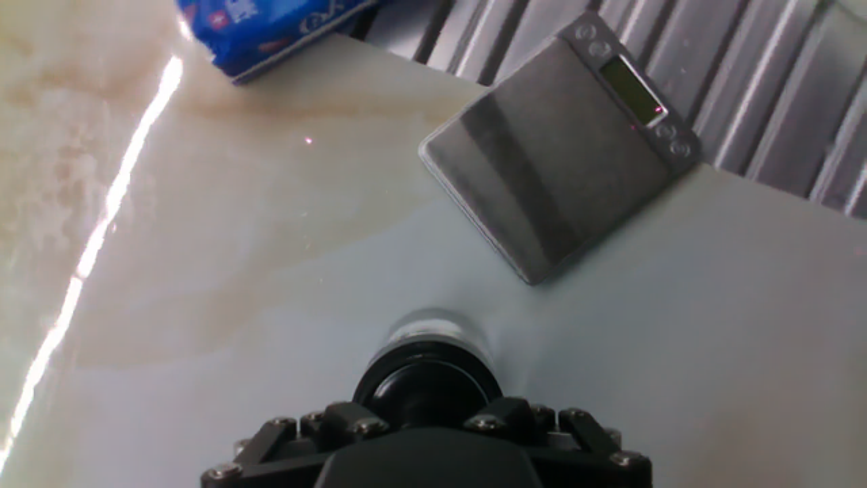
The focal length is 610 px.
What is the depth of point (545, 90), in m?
0.34
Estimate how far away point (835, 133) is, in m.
0.35
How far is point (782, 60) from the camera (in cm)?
35.1
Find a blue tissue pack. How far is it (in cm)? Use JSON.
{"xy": [251, 31], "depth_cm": 31.7}
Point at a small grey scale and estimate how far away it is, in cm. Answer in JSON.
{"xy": [561, 151], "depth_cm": 33.9}
